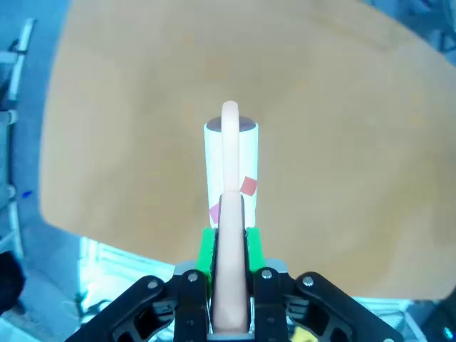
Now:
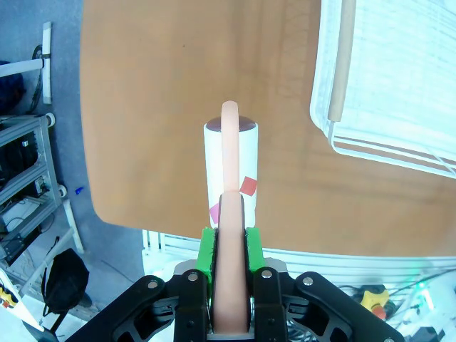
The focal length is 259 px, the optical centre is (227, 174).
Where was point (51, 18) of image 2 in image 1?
[35, 15]
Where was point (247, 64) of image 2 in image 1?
[202, 96]
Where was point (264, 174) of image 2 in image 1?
[203, 200]
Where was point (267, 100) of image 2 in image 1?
hidden
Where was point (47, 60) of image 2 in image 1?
[21, 56]
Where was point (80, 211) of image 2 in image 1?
[25, 216]
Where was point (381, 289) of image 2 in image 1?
hidden
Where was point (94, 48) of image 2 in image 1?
[69, 55]
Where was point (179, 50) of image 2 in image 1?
[144, 72]
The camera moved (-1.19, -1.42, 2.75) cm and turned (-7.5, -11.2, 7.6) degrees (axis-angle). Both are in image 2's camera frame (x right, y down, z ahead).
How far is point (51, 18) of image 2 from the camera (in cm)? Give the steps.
Same point in image 1: (35, 15)
Lens distortion: too large to triangulate
Estimated depth ≈ 101.8 cm
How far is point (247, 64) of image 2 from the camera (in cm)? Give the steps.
Same point in image 1: (202, 96)
Lens distortion: too large to triangulate
Estimated depth ≈ 34.7 cm
